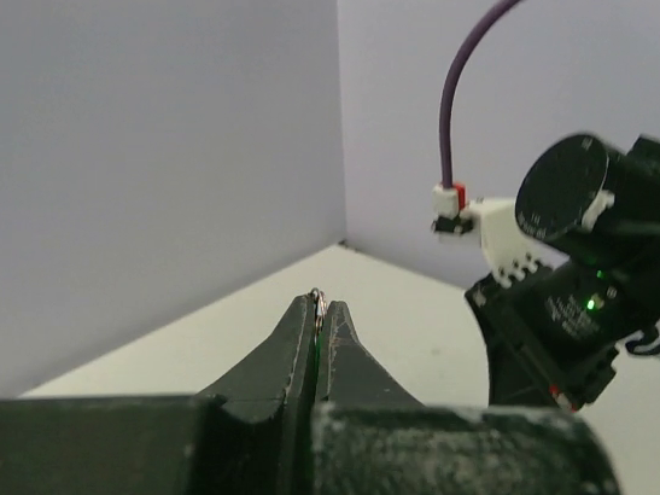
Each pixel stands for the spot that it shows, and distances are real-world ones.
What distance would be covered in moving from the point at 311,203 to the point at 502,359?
0.71 metres

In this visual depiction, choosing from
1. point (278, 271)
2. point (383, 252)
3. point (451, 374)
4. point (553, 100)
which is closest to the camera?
point (451, 374)

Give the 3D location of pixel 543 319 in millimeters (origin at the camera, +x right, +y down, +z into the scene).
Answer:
(131, 44, 287)

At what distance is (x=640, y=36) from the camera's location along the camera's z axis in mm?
591

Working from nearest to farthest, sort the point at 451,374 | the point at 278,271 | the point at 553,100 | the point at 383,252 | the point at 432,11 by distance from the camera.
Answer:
the point at 451,374 → the point at 553,100 → the point at 432,11 → the point at 278,271 → the point at 383,252

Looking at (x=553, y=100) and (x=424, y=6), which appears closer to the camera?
(x=553, y=100)

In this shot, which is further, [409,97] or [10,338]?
[409,97]

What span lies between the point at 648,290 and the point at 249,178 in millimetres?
713

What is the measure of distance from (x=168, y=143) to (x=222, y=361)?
0.34 m

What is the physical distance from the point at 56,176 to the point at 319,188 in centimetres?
50.1

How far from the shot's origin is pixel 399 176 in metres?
0.94

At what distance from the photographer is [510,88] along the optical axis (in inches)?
28.66

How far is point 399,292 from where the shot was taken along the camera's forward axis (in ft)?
2.81

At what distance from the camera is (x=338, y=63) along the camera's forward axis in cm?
94.6

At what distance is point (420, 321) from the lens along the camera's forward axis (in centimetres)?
76.8

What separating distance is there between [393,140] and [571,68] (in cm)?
34.1

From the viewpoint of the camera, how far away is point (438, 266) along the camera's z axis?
0.94m

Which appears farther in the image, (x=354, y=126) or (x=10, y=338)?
(x=354, y=126)

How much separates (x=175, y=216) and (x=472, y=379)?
0.52 metres

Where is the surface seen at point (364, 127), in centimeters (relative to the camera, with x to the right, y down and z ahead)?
(7.1, -24.2, 96.0)

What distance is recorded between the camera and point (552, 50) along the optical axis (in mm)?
669

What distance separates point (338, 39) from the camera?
0.93 m

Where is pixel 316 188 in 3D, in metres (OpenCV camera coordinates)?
(-0.027, -0.122, 0.997)
